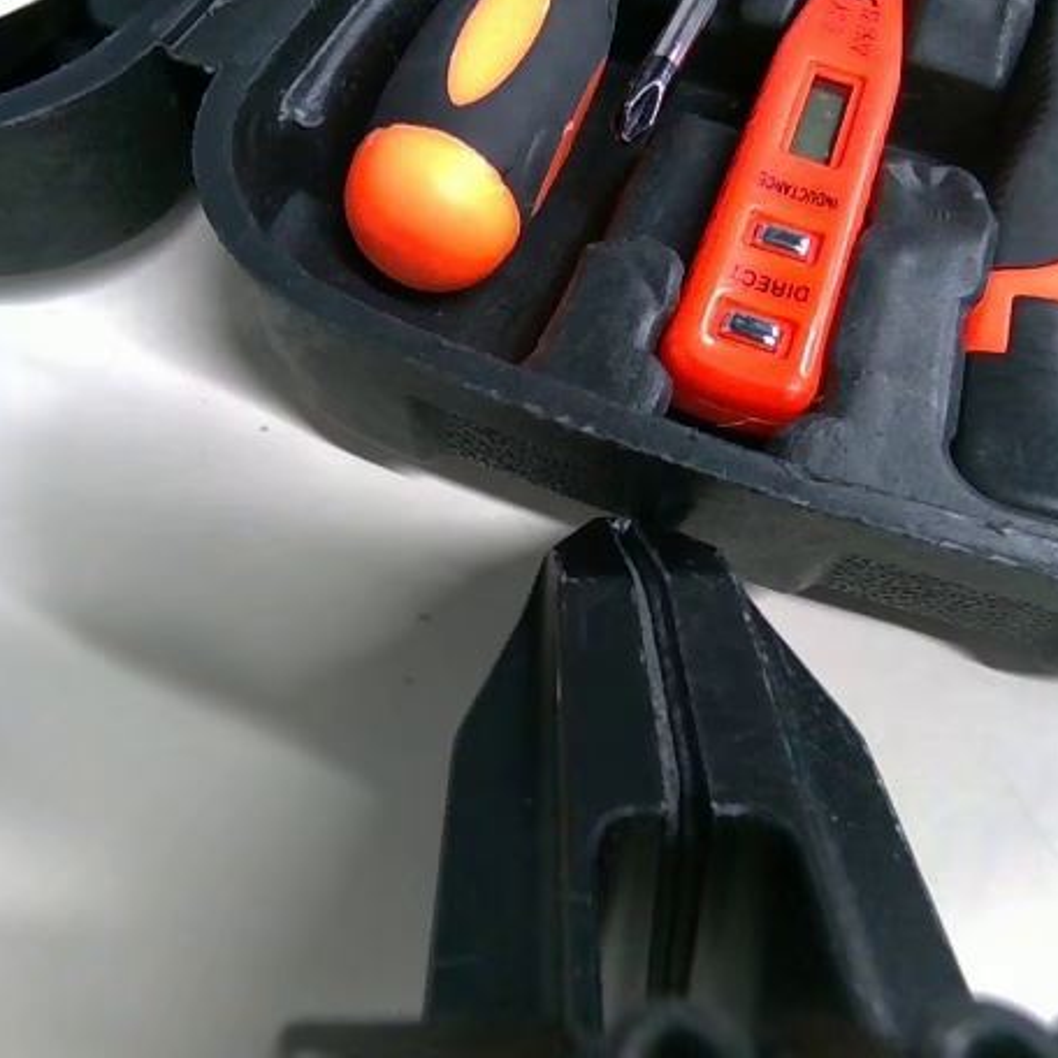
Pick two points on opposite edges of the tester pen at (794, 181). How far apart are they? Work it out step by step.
Physical size: about 1.7 cm
Edges: (732, 164), (868, 201)
Size in the image = sqrt((868 - 732)^2 + (201 - 164)^2) = 141 px
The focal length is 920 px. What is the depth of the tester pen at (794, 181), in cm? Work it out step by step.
Depth = focal length * physical size / size in the image = 920 * 1.7 / 141 = 11.1 cm
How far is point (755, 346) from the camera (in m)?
0.099
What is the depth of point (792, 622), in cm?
10.7
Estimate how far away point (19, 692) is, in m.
0.095
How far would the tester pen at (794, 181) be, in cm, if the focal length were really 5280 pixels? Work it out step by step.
Depth = focal length * physical size / size in the image = 5280 * 1.7 / 141 = 63.7 cm
